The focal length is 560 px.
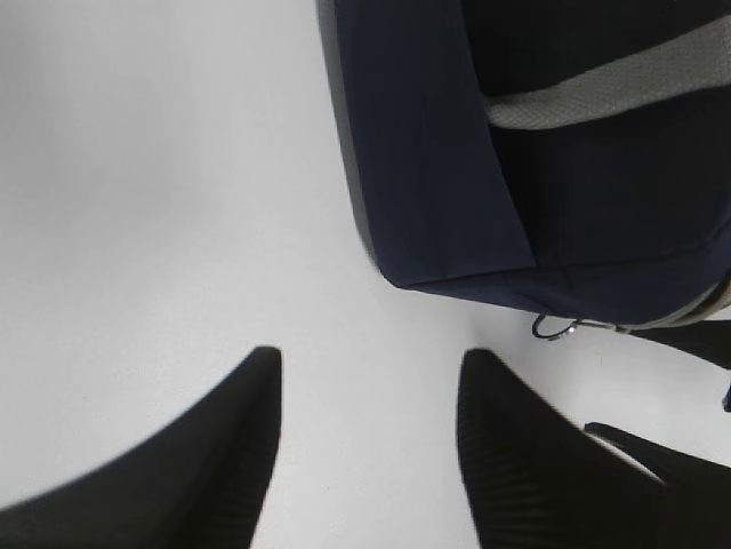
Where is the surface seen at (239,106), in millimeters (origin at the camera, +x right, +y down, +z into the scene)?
(-57, -67, 253)

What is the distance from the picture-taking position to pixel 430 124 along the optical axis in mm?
221

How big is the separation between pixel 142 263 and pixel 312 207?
7.9 centimetres

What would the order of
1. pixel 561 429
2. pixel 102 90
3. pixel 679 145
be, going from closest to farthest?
pixel 561 429
pixel 679 145
pixel 102 90

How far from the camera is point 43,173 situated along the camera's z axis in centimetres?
22.1

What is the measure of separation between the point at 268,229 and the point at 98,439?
111 millimetres

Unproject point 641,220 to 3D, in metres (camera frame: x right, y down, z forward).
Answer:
(0.083, -0.011, 0.171)

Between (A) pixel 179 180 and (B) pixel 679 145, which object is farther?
(A) pixel 179 180

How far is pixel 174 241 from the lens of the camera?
24.2 centimetres

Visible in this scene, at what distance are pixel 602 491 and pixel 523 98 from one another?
150 millimetres

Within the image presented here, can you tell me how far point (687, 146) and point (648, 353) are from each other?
267 millimetres

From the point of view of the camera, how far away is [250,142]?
0.255 metres

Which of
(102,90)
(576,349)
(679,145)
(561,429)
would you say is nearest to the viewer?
(561,429)

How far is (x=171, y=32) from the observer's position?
0.792 feet

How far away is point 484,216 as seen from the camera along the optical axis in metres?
0.214

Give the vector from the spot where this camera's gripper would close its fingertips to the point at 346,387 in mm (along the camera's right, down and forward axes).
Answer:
(-11, 33, 156)

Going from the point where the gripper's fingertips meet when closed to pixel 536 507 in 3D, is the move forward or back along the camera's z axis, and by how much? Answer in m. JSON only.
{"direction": "back", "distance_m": 0.045}

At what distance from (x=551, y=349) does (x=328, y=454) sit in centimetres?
15.4

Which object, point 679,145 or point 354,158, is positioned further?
point 354,158

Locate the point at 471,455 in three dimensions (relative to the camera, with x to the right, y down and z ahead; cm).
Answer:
(2.0, 3.9, 10.9)

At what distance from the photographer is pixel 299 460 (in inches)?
10.49

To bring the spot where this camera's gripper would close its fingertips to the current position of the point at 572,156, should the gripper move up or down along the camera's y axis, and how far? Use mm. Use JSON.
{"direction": "up", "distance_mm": 64}

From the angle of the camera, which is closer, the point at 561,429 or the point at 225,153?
the point at 561,429

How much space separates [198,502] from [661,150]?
0.155m

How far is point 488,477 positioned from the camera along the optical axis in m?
0.099

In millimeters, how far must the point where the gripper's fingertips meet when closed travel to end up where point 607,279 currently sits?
106

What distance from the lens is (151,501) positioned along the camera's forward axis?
0.204ft
